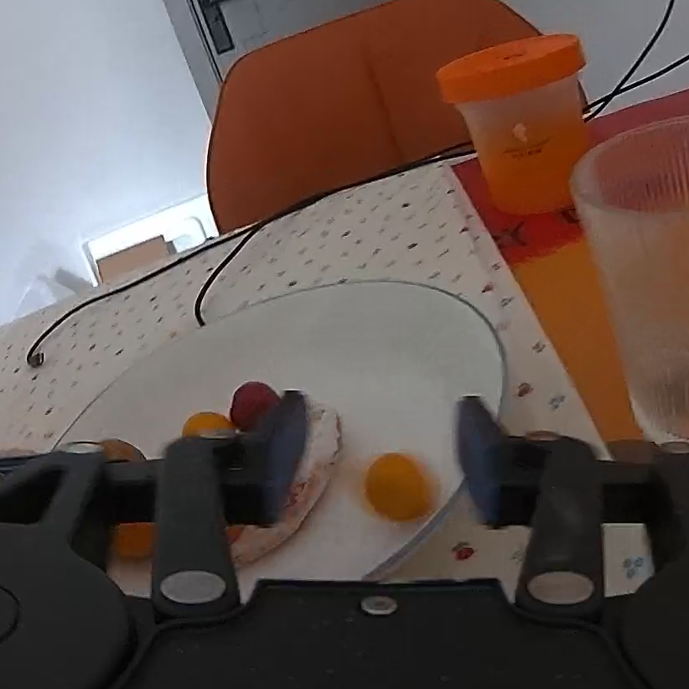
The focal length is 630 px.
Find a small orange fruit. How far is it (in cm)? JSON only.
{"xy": [396, 481], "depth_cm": 19.5}
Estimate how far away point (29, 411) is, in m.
0.391
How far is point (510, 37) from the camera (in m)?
0.746
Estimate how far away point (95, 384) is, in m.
0.399
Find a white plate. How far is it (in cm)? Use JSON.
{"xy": [391, 356], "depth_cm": 28.0}
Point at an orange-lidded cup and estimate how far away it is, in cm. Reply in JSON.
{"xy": [517, 95], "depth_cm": 38.0}
